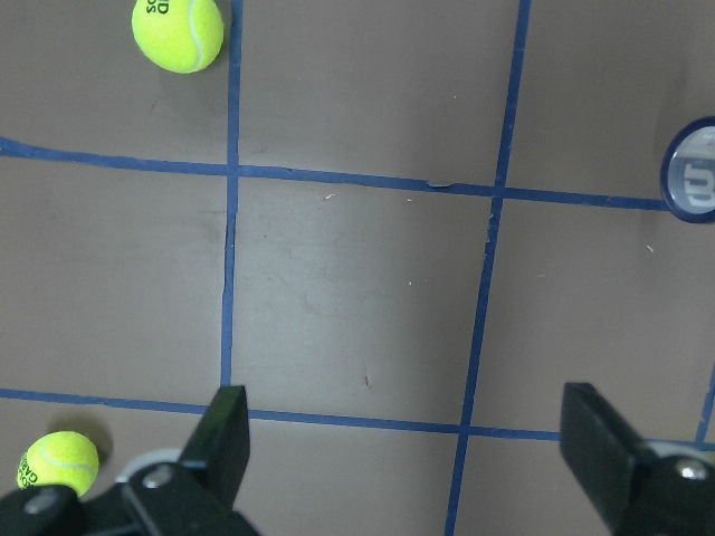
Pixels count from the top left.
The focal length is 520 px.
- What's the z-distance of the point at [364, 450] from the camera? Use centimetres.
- 52.2 cm
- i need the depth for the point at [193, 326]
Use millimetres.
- 496 mm
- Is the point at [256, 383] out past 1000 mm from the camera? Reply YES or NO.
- NO
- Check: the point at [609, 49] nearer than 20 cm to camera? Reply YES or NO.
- NO
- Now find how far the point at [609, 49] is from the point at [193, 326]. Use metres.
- 0.451 m
